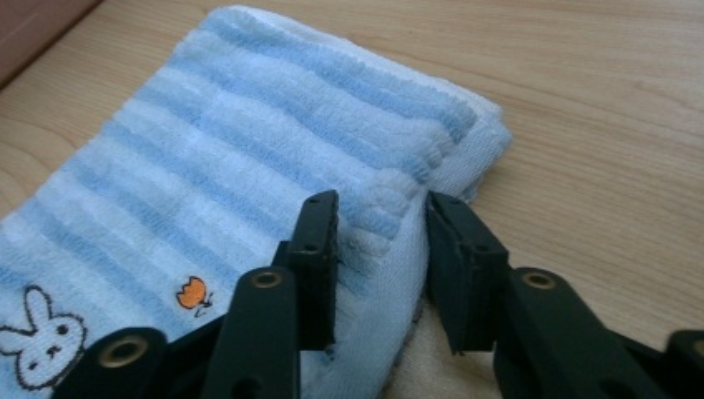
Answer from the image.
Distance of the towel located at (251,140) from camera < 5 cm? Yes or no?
no
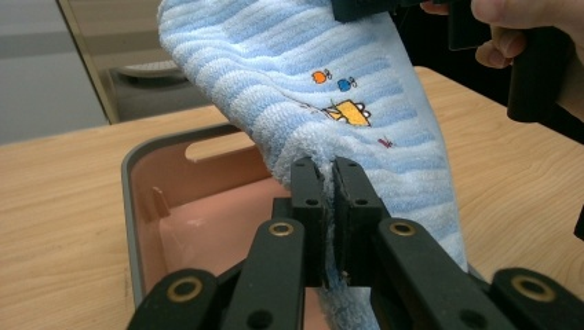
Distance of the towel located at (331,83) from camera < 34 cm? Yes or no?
yes
